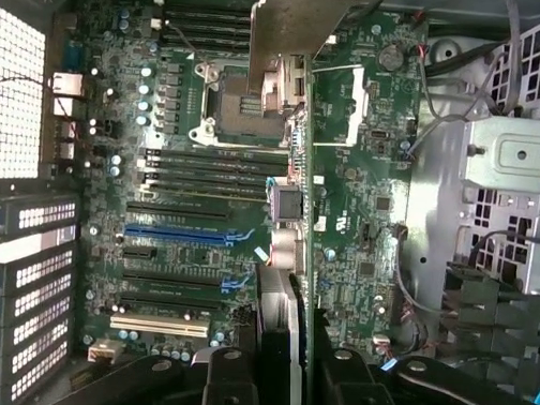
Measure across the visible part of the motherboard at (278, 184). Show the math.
Physical size ≈ 28.7 cm
Edge pixels: (80, 169), (406, 195)
Size in pixels = √((406 − 80)² + (195 − 169)²) = 327 px
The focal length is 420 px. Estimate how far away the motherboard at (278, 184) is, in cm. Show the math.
Depth = focal length × physical size / size in pixels = 420 × 28.7 / 327 = 36.9 cm
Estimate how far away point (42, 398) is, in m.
0.31
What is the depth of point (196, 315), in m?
0.38
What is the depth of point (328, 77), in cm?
36.0
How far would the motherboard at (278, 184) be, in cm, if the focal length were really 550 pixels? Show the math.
Depth = focal length × physical size / size in pixels = 550 × 28.7 / 327 = 48.3 cm
